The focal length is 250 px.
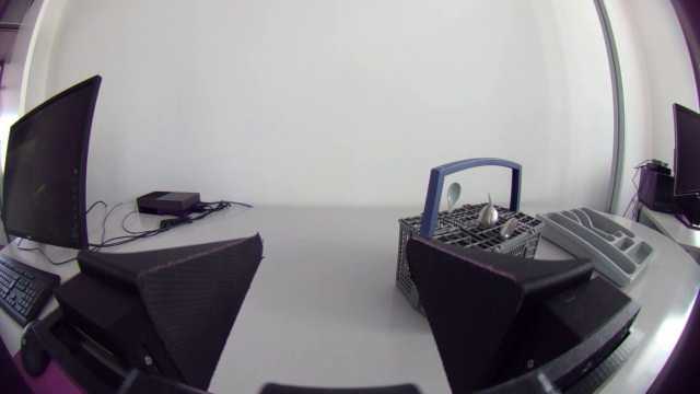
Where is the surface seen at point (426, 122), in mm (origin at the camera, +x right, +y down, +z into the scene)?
(278, -183, 754)

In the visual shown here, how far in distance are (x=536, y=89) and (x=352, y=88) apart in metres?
0.736

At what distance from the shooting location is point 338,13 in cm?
69.1

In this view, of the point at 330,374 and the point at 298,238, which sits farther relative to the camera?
the point at 298,238

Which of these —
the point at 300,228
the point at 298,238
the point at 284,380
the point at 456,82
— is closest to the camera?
the point at 284,380

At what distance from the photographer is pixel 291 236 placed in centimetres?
58.5

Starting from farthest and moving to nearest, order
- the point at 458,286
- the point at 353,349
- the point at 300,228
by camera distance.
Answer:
the point at 300,228 → the point at 353,349 → the point at 458,286

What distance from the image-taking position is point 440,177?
0.282 m

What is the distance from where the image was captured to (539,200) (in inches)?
30.98

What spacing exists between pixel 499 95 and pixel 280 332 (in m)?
0.931

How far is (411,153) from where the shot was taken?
77.6 centimetres

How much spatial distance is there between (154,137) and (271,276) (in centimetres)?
81.3

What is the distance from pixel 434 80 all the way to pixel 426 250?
77.9cm

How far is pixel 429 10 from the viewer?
26.51 inches

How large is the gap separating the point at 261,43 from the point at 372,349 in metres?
0.868

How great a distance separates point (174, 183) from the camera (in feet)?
2.719

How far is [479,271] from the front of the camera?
54mm

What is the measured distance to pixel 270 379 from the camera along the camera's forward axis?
0.646 ft

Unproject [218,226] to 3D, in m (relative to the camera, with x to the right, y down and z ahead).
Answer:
(-0.346, 0.135, 0.638)

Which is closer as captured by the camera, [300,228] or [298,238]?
[298,238]

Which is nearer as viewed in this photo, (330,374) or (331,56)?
(330,374)

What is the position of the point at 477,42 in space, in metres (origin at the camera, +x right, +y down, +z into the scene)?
(0.488, -0.484, 0.686)

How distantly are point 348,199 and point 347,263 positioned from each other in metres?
0.360
